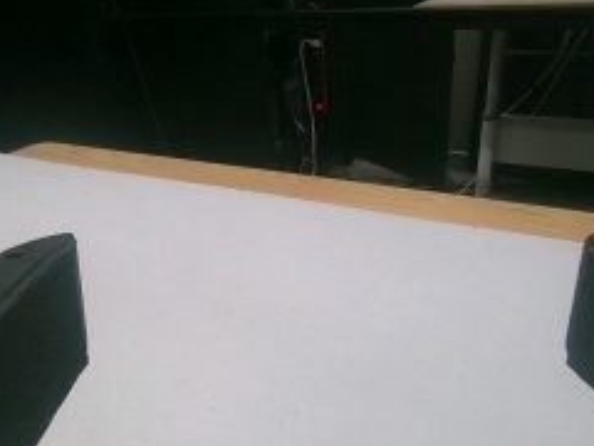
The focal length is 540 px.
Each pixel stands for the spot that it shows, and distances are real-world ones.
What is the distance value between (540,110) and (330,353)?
1.941m

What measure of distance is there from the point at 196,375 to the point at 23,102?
49.51 inches

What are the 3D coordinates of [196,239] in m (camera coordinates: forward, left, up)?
(0.403, 0.076, -0.012)

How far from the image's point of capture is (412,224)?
41.4 cm

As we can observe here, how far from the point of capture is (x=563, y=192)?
1.984 meters

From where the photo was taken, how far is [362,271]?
1.158 ft

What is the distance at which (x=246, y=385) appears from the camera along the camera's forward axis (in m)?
0.260

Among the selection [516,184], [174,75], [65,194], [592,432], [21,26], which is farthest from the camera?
[516,184]

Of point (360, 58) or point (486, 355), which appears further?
point (360, 58)

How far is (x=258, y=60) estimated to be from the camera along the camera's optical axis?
1.682 m

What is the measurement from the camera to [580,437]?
0.228 metres

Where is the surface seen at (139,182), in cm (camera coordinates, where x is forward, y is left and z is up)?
(52.4, 15.6, 4.0)

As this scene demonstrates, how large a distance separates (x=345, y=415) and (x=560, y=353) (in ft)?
0.381

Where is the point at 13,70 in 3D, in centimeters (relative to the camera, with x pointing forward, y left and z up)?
(125.6, 68.6, 36.9)

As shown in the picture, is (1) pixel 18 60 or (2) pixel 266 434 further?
(1) pixel 18 60

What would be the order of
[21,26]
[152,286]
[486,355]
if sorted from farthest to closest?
[21,26], [152,286], [486,355]

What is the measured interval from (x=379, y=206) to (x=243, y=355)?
8.78 inches

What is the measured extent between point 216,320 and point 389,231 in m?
0.157

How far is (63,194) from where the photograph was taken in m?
0.500

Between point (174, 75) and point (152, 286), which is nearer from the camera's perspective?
point (152, 286)

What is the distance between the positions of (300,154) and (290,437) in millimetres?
1953

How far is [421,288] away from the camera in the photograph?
333 millimetres

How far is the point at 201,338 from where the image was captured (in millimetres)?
295
